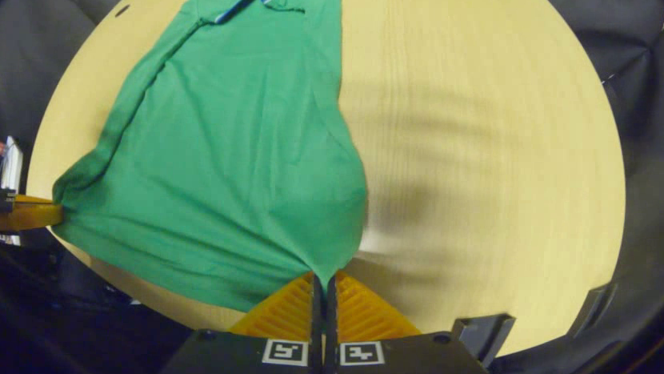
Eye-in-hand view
Of the two, the shirt at pixel (x=239, y=138) and the spot at pixel (x=282, y=347), the farther is the shirt at pixel (x=239, y=138).
